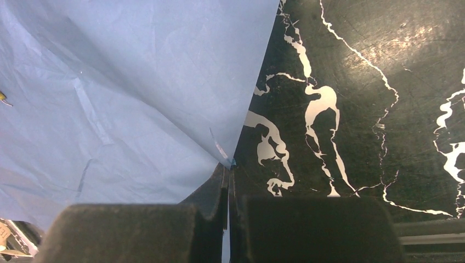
What's the distance between the gripper's fingertips and the paper at (x=128, y=73)?
3.4 inches.
